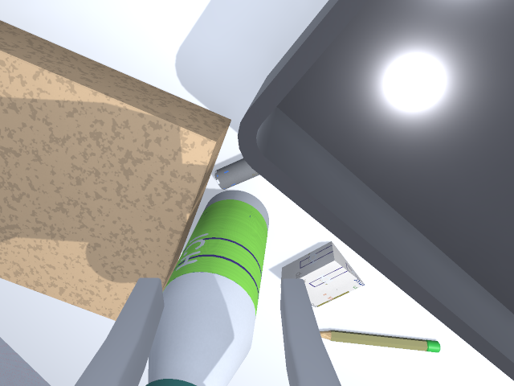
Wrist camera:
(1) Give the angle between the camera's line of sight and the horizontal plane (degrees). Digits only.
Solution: 64
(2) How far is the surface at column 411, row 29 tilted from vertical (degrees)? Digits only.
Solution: 90
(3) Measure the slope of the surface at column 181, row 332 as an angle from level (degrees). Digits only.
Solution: 70
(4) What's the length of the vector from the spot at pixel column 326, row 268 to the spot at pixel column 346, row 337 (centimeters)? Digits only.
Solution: 8.4
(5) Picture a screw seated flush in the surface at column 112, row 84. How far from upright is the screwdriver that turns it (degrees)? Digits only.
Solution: 90
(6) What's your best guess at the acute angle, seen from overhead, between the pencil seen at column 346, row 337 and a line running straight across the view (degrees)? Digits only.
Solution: 2
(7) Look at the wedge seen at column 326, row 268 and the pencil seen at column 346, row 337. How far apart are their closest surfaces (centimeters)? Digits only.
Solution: 2.3
